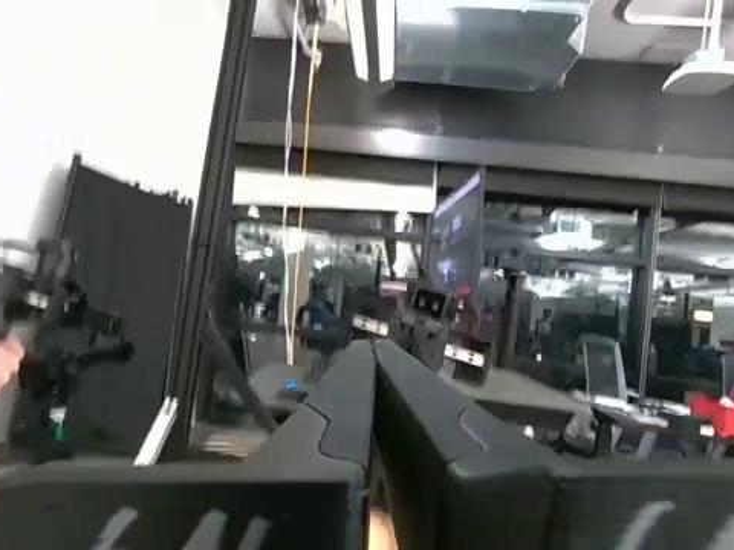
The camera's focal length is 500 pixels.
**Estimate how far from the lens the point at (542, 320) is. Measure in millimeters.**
It's 3861 millimeters away.

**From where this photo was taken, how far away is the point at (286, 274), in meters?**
Its depth is about 3.727 meters.

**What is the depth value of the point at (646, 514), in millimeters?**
The depth is 37 millimeters.

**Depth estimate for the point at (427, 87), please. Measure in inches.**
Close to 148.9 inches.

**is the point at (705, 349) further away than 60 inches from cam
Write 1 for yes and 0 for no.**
1

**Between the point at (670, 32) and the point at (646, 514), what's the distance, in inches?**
About 170.3 inches, straight-line.

